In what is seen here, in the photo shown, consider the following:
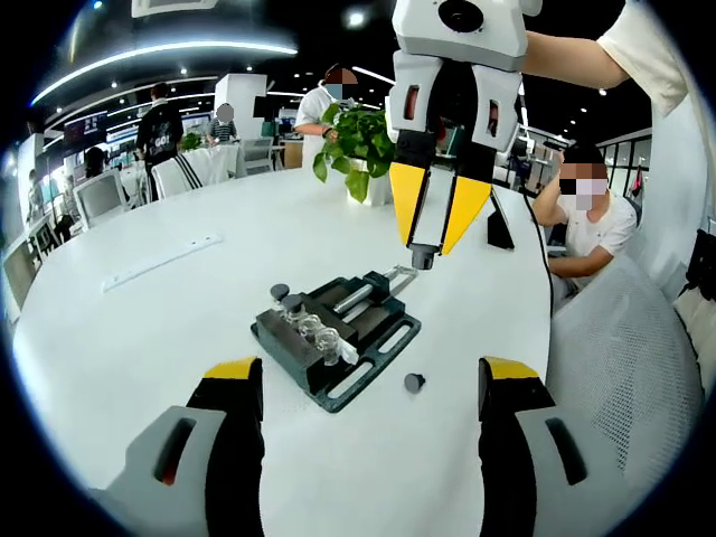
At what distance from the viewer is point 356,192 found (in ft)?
2.02

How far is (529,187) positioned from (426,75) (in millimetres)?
5270

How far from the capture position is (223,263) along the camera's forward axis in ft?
1.16

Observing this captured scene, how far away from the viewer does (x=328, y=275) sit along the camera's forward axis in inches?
13.84

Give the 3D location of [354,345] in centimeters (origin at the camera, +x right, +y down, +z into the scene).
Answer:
(-1.1, 7.9, 20.7)

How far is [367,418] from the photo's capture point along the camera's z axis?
168 millimetres

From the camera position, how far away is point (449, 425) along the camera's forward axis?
161 mm

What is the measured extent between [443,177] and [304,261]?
1.18m

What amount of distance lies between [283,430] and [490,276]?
1.291 ft

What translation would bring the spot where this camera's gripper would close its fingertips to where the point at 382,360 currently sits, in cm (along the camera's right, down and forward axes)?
(1.3, 4.2, 10.4)

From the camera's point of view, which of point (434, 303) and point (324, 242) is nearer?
point (434, 303)

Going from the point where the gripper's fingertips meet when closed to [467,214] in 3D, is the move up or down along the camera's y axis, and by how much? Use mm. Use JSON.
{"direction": "up", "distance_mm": 83}

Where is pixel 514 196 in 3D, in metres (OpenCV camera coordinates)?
(0.945, -0.401, 1.254)

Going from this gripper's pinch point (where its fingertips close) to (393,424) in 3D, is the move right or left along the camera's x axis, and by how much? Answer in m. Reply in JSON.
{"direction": "right", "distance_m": 0.020}

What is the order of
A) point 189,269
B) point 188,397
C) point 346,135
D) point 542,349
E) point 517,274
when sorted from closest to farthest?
point 188,397, point 542,349, point 189,269, point 517,274, point 346,135

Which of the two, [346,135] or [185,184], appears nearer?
[346,135]

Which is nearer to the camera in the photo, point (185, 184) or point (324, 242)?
point (324, 242)

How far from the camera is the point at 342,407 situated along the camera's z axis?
0.574ft

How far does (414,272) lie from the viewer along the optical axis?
36.6cm

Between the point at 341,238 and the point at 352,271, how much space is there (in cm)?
11.7

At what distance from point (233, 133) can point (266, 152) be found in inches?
45.41

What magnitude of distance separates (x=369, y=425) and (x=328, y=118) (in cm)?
69.0

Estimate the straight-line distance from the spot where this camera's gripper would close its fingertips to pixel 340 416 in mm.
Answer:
95

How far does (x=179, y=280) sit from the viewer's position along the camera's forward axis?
0.29 meters

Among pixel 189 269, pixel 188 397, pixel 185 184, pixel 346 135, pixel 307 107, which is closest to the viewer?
pixel 188 397

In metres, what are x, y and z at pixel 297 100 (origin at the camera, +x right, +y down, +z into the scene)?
(-1.777, -4.110, 4.902)

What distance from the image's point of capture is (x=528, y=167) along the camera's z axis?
12.680ft
